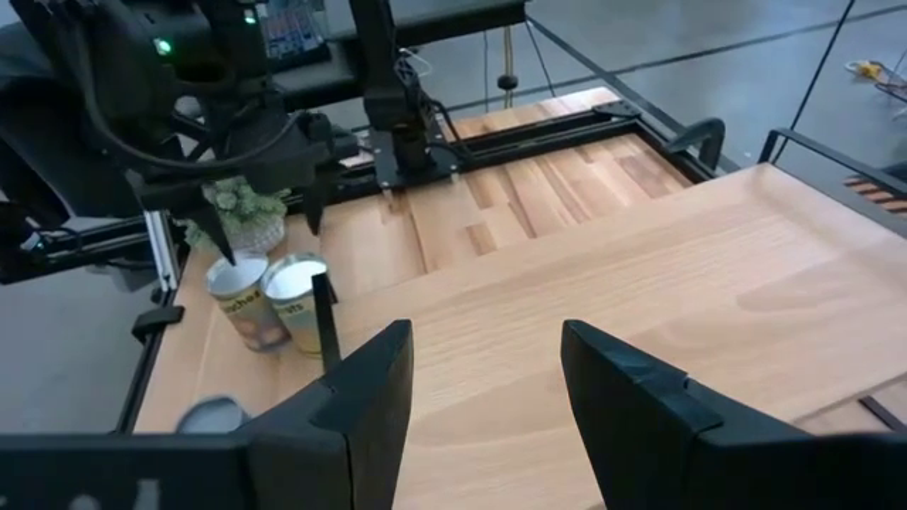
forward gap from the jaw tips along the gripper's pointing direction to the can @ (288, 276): 13.2 inches
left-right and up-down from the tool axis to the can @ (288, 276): 6.9 inches left / 5.0 inches down
